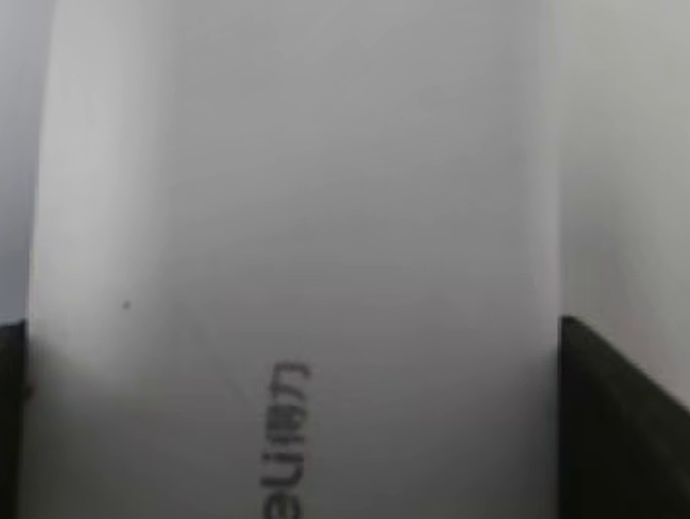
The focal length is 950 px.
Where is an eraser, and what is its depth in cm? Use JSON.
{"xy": [291, 237], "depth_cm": 10.7}
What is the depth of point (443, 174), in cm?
10.8
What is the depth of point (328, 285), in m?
0.106
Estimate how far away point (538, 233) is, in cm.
10.9
